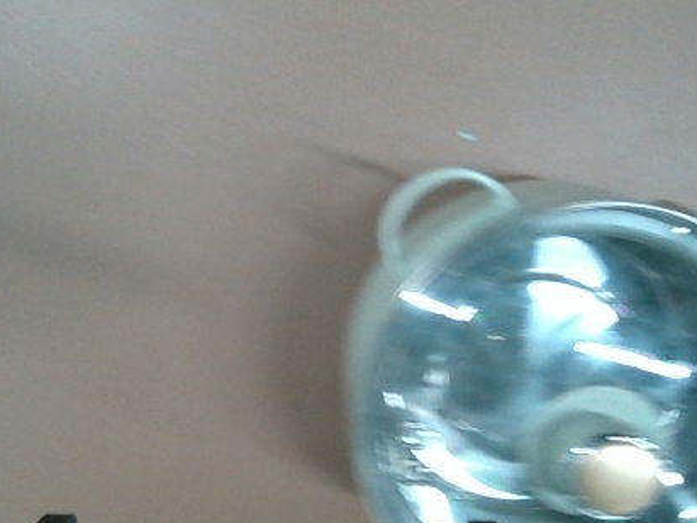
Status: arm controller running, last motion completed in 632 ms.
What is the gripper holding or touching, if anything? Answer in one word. Nothing
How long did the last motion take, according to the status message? The last motion took 632 ms.
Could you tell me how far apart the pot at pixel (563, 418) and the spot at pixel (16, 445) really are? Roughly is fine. About 41 cm.
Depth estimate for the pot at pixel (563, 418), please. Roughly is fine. About 31 cm.
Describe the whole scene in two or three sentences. A pale pot with a shiny, see-through lid sits on a plain brownish surface, partly cut off at the right and bottom of the view. The lid has a light tan knob and reflects bright lights, and a loop handle sticks out from the pot's side. The picture is a bit blurry, and most of the surface to the left is empty.
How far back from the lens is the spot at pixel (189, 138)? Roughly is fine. About 46 cm.
